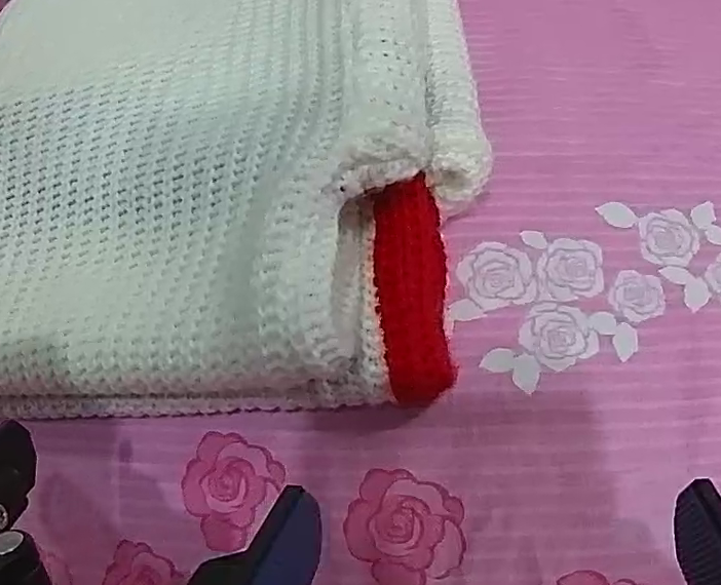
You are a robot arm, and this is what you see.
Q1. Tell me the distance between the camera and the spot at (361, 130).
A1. roughly 6.5in

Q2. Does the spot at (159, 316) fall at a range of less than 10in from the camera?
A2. yep

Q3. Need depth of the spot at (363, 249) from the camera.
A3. roughly 7.0in

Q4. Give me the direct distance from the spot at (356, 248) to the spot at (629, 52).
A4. roughly 6.9in

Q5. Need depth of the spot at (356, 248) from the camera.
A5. roughly 7.0in

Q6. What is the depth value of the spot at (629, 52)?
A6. roughly 10.1in

